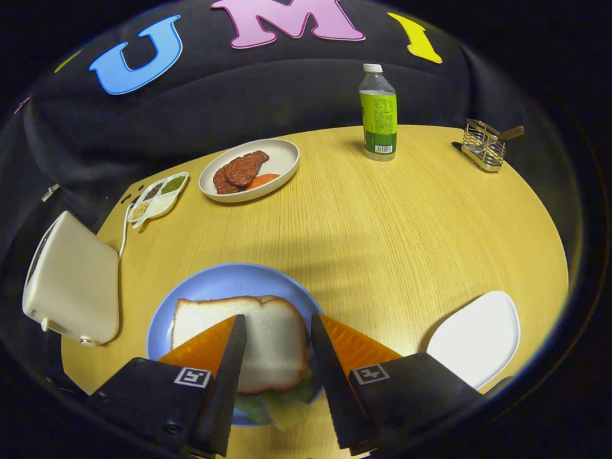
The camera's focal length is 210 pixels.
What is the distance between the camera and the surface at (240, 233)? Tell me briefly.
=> Close to 29.1cm.
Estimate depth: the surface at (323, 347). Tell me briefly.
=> The depth is 10.6cm.
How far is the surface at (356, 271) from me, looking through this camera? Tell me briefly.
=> Its depth is about 22.6cm.
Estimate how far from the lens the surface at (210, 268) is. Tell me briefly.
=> About 21.0cm from the camera.
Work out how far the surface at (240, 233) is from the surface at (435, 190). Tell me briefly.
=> My estimate is 31.7cm.
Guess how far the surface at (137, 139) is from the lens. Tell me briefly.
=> About 43.4cm.
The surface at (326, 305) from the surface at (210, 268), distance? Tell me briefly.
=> roughly 13.5cm
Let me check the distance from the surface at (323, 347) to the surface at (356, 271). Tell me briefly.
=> My estimate is 13.1cm.
